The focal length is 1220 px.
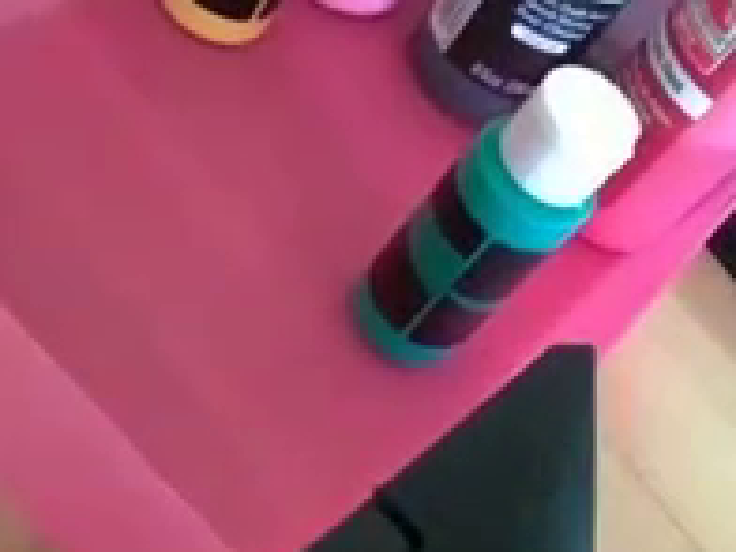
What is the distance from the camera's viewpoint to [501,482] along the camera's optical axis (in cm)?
7.9

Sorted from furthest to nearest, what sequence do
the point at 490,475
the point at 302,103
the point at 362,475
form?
the point at 302,103 → the point at 362,475 → the point at 490,475

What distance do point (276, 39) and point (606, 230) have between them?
121 mm

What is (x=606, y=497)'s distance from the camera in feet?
1.154

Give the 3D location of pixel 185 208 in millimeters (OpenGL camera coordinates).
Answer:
(-47, 19, -345)

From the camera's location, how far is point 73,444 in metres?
0.243

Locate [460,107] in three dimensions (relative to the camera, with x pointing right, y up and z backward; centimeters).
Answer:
(3.1, 5.6, -40.1)

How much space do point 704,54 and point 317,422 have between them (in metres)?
0.147

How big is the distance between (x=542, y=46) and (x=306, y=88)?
0.244 feet

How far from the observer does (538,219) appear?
290 mm

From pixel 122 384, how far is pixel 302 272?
0.202 ft

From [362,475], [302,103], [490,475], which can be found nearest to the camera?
[490,475]

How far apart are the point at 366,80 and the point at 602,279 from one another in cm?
10.0

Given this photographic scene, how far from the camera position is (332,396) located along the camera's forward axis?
1.093 ft

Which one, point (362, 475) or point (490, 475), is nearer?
point (490, 475)

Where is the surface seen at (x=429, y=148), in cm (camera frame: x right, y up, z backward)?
(2.1, 4.1, -39.5)

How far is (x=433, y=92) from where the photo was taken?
1.322 ft

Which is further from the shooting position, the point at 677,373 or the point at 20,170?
the point at 677,373

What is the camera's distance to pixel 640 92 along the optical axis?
0.358m

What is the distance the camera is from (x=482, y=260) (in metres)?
0.303

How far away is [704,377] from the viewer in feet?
1.289

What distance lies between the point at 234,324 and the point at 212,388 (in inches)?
0.79
